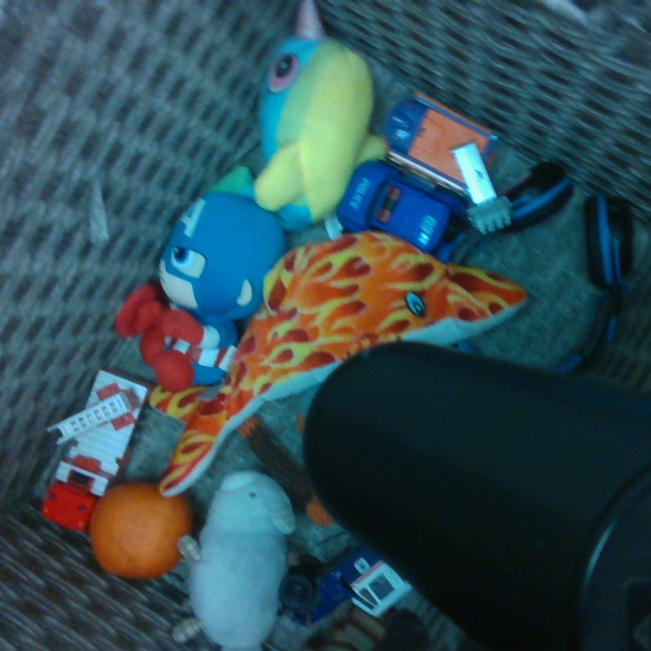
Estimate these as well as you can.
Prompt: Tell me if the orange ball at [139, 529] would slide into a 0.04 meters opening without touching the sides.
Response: no

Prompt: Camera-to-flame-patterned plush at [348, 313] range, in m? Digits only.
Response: 0.604

